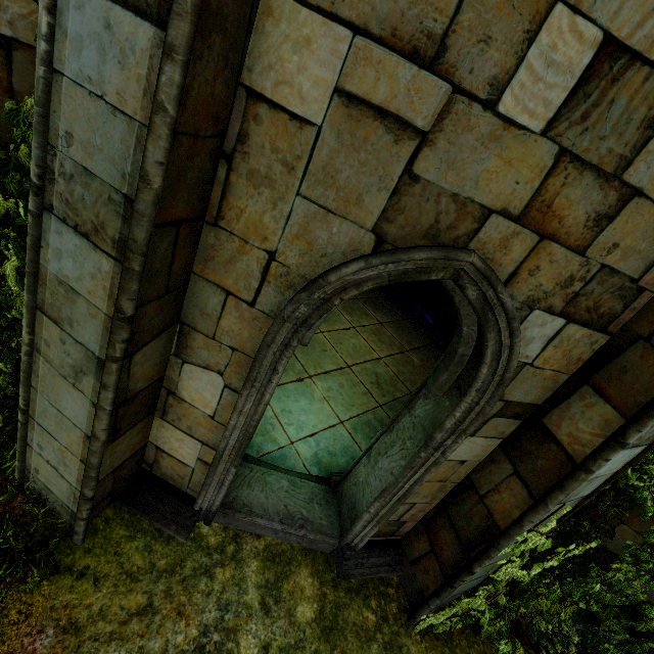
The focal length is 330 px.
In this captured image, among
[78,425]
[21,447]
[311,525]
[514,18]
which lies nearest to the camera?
[514,18]

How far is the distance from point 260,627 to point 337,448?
8.28 feet

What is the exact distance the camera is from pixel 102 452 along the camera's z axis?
2.68m

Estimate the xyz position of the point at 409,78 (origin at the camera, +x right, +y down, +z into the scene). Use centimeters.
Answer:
(43, -129, 169)

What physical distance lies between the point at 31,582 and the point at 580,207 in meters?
5.19

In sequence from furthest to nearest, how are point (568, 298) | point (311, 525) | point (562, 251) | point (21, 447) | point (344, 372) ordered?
point (344, 372) > point (311, 525) > point (21, 447) > point (568, 298) > point (562, 251)

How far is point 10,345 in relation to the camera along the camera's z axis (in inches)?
148

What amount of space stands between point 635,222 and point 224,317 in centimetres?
288

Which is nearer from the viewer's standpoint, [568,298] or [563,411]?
[568,298]

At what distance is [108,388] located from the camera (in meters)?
2.32

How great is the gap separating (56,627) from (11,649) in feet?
0.94

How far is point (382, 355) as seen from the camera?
26.8ft

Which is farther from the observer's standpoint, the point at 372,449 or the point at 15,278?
the point at 372,449

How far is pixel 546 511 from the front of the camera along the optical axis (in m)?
2.88

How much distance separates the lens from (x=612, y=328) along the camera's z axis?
2.63 m

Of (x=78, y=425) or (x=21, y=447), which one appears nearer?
(x=78, y=425)

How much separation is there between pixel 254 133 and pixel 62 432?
2.88 metres

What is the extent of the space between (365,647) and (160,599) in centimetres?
231

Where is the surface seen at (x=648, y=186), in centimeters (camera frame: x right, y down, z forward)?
(188, -82, 191)

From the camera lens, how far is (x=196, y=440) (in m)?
3.39

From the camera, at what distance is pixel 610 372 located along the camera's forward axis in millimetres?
2658

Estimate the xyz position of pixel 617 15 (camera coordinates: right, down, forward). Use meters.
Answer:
(1.33, -1.42, 1.49)

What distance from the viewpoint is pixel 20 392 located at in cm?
281
